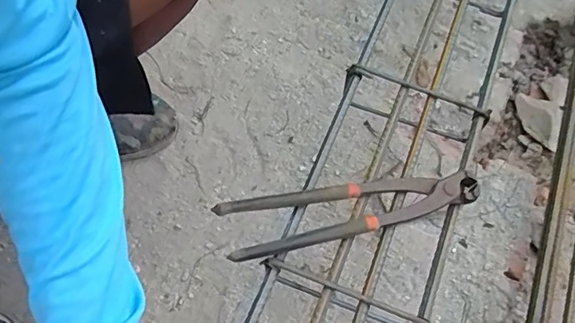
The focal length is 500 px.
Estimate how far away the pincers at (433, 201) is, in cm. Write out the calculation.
Opposite edges: (217, 215), (473, 176)
True span ~ 22.3 cm
Span in pixels = sqrt((473 - 217)**2 + (215 - 176)**2) = 259 px
Distance from the camera = focal length * true span / span in pixels = 500 * 22.3 / 259 = 43.1 cm
